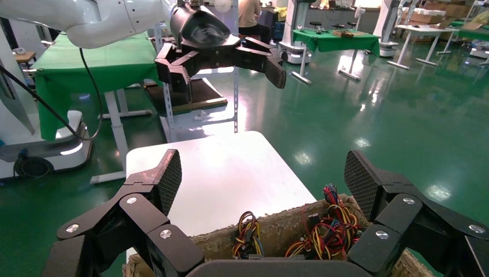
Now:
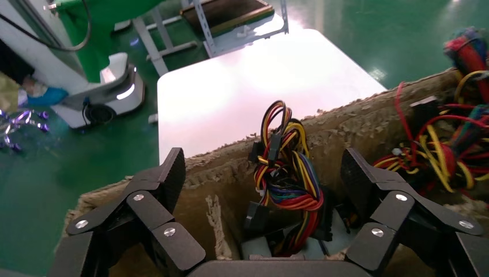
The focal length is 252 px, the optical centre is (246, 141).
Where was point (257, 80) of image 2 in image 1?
[213, 167]
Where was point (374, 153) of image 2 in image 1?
[292, 238]
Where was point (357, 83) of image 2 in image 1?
[286, 180]
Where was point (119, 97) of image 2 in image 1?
[63, 153]
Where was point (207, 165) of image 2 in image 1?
[206, 241]
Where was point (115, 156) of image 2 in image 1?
[42, 215]
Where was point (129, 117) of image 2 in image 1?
[66, 174]
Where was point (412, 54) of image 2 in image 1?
[328, 152]
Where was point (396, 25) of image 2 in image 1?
[318, 127]
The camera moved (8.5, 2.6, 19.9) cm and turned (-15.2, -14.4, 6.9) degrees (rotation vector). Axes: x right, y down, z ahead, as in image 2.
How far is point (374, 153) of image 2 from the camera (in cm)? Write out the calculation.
In image 1: (292, 238)
Lens distortion: small
Corrected for the turn = (292, 238) rotated by (15.2, 14.4, -6.9) degrees = (365, 161)
Disparity in x = 365 − 374 = -9 px, too small to triangulate
Depth ≈ 24.1 cm
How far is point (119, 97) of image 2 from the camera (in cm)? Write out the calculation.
In image 1: (63, 153)
Lens distortion: small
Corrected for the turn = (63, 153) rotated by (15.2, 14.4, -6.9) degrees = (143, 104)
Disparity in x = 143 − 119 = 24 px
Pixels from centre = 143 − 246 = -103 px
Depth = (focal length × move right − pixels from centre × move ahead) ÷ disparity = (252 × 8.5 − (-103) × 19.9) ÷ 24 = (2142 − (-2049.7)) ÷ 24 = 4191.7 ÷ 24 = 174.7 cm
